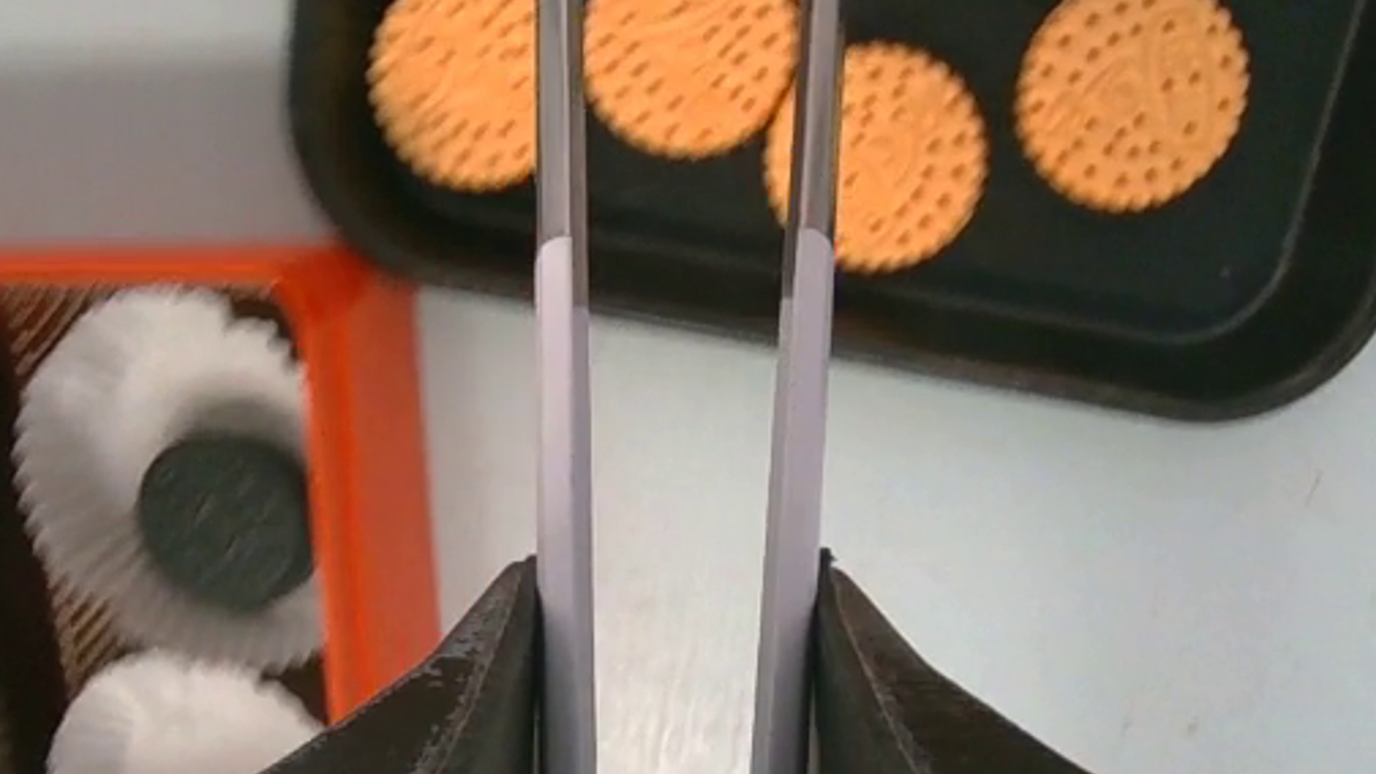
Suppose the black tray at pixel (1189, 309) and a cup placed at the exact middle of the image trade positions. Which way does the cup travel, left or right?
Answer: Right.
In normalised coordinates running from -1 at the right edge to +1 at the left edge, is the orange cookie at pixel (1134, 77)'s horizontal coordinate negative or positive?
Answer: Negative.
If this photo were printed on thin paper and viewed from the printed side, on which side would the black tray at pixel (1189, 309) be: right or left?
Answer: Right.
